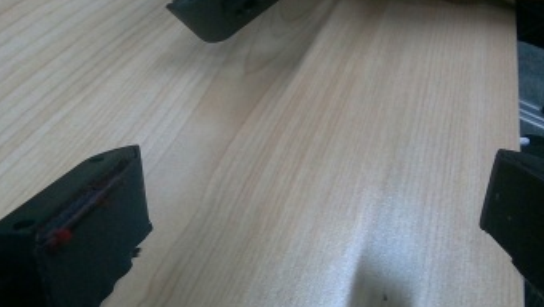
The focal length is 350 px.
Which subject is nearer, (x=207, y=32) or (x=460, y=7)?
(x=207, y=32)

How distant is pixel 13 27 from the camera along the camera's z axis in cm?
15.6

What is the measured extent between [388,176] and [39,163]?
12.8 cm

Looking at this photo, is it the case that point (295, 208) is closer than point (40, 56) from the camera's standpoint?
Yes

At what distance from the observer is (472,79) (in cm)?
17.9

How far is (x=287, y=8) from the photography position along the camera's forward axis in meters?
0.193

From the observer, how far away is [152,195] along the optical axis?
12.1 cm

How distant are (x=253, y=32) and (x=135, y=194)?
0.125m

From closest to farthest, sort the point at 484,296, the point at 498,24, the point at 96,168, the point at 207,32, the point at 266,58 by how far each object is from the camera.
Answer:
the point at 96,168
the point at 484,296
the point at 207,32
the point at 266,58
the point at 498,24

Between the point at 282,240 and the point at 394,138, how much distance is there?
6.9 cm

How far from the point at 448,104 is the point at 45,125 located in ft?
0.573

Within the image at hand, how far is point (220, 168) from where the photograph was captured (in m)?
0.130

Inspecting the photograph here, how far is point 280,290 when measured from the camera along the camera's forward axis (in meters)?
0.109

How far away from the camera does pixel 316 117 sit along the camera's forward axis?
0.150m

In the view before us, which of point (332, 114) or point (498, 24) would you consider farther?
point (498, 24)

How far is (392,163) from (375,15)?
104mm

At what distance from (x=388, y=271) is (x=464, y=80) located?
117 mm

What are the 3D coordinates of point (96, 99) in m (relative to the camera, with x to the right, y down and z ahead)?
(-0.070, -0.022, 0.140)

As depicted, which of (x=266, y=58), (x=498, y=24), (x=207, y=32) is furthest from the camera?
(x=498, y=24)

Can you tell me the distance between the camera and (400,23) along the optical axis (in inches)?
7.83

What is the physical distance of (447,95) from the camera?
0.557 ft

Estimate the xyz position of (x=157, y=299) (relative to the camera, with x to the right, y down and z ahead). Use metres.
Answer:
(-0.034, 0.043, 0.103)

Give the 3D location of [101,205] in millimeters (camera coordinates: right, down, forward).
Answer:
(-31, 9, 64)
